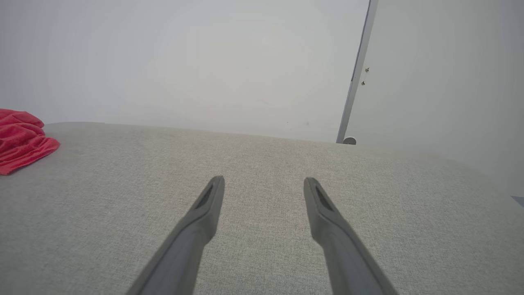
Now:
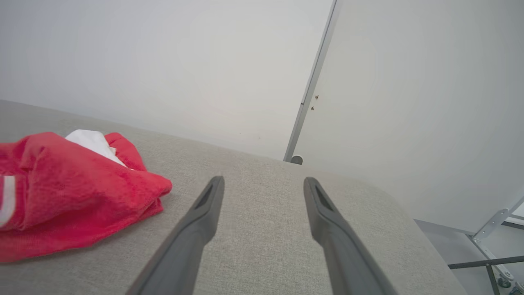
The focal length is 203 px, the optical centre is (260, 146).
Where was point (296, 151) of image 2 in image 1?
[347, 131]
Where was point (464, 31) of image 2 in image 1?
out of view
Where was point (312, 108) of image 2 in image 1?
[362, 83]
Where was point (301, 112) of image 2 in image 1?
[351, 89]
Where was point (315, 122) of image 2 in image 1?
[368, 98]
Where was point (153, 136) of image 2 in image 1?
[212, 135]
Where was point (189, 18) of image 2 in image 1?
[225, 14]
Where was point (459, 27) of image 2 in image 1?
out of view
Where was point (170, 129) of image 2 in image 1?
[220, 128]
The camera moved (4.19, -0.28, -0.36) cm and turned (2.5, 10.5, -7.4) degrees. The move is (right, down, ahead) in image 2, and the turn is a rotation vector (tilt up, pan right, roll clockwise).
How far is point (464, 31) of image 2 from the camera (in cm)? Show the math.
Same point in image 1: out of view, so can't triangulate
Depth ≈ 53.4 cm
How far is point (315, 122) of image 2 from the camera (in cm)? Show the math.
Same point in image 1: (368, 98)
Lens distortion: small
Corrected for the turn = (368, 98) rotated by (-2.5, -10.5, 7.4) degrees = (328, 121)
Shift in x = 328 - 315 = 13 px
Pixels from centre = 328 - 260 = 68 px
Depth = (focal length × move right - pixels from centre × move ahead) / shift = (203 × 4.19 - 68 × (-0.36)) / 13 = (850.57 - (-24.48)) / 13 = 875.05 / 13 = 67.3 cm
